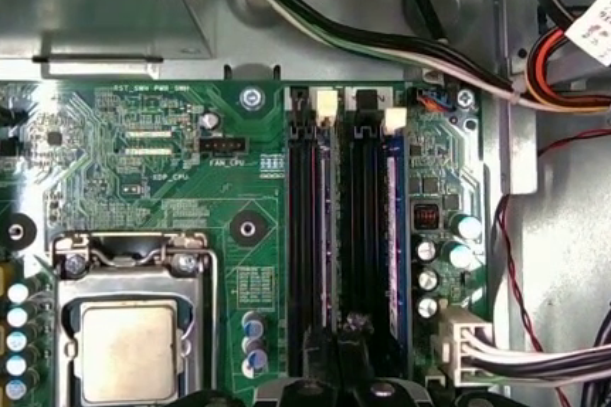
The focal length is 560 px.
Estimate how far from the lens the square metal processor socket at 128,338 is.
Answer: About 18 cm.
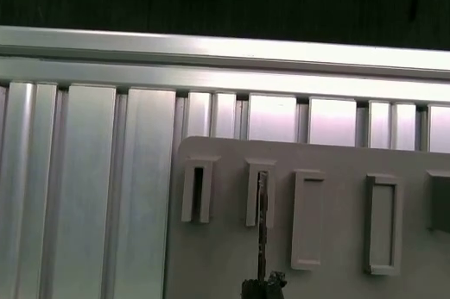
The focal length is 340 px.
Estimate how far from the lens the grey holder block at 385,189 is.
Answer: About 21 cm.
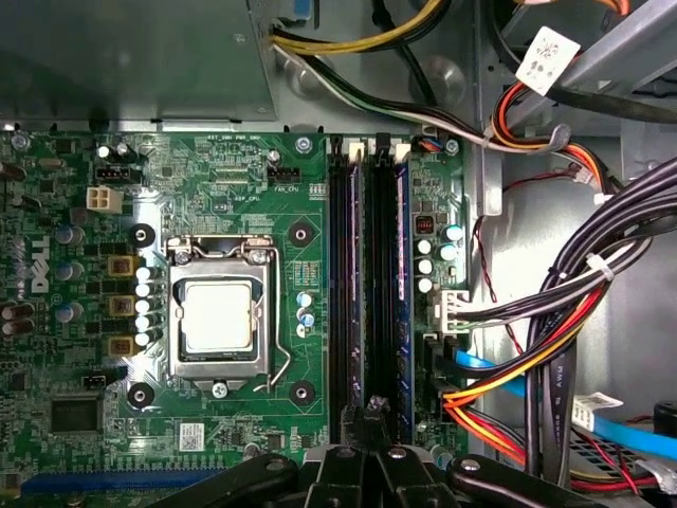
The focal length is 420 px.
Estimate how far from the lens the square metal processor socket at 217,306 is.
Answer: About 19 cm.
